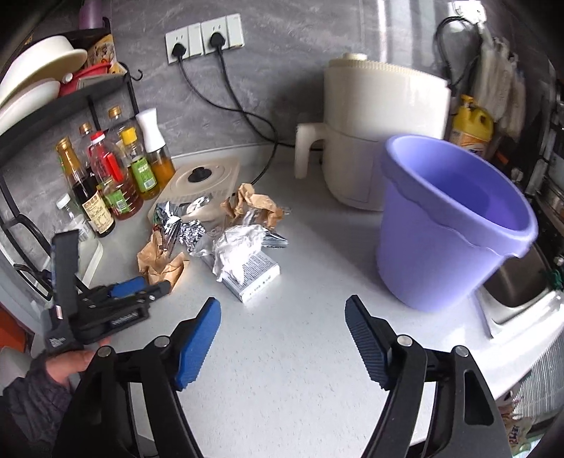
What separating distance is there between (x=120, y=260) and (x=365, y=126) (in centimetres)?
46.9

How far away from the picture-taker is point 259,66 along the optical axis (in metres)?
0.35

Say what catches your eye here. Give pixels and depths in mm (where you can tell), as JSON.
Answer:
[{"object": "lilac plastic bucket", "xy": [447, 225], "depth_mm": 126}, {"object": "white speckled countertop", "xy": [282, 352], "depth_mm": 216}, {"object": "grey stone-look wall", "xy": [282, 70], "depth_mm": 363}, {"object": "black shelf rack", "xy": [81, 95]}]

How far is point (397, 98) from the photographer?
21.3cm

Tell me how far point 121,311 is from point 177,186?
350 mm

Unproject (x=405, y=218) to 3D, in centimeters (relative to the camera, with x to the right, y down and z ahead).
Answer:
(11.4, -2.1, 17.7)

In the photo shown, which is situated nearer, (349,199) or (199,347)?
(199,347)

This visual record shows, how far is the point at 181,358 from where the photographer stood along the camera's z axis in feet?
0.21

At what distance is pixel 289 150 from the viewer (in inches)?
19.44

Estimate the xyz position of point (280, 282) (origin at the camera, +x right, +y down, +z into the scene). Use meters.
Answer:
(-0.002, 0.053, 0.281)

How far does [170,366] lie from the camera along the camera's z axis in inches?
2.38

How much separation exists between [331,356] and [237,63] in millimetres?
550

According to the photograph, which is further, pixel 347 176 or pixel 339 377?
pixel 347 176

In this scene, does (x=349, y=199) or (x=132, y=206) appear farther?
(x=132, y=206)

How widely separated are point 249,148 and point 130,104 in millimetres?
350

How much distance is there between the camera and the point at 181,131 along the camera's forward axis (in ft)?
1.49

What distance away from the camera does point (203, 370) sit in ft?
0.66

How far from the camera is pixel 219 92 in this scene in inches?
15.44
